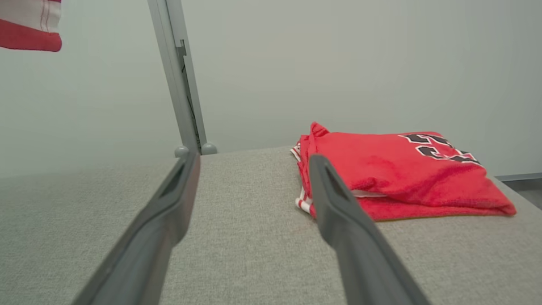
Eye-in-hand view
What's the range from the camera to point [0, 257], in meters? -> That's 0.246 meters.
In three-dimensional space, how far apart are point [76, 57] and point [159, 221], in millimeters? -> Best guess: 684 millimeters.
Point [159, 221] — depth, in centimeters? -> Roughly 7.4 centimeters.
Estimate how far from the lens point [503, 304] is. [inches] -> Around 7.7 inches.
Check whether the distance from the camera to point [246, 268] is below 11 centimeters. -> No.
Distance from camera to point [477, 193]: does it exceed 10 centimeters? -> Yes.
